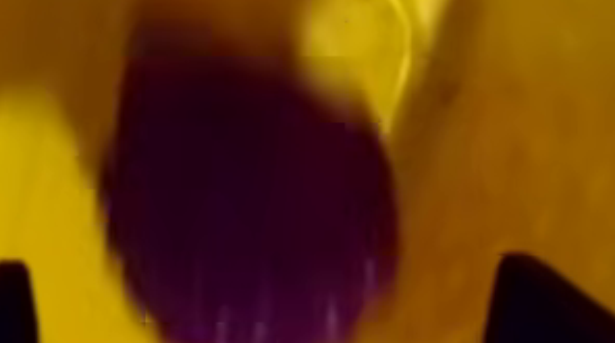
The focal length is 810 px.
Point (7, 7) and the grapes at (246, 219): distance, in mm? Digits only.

89

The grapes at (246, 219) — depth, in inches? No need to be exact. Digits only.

8

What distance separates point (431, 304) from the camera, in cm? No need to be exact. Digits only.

23

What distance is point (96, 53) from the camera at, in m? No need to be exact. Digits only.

0.22

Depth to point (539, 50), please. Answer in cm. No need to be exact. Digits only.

20

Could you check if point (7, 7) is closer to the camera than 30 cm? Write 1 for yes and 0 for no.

1

